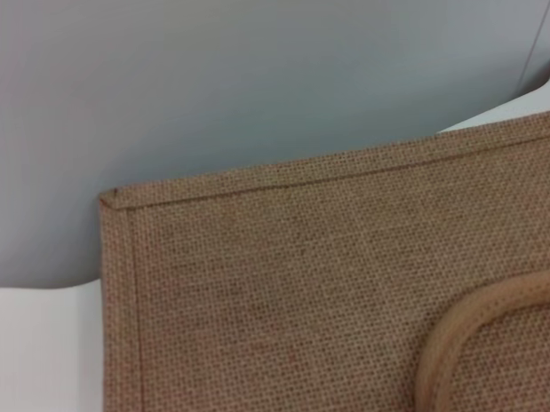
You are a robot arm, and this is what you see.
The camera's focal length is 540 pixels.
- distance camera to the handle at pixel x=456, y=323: 8.9 in
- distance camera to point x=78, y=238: 11.0 in
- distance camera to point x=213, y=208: 10.2 in
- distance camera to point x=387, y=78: 11.3 in
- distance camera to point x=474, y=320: 9.0 in
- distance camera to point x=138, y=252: 9.7 in
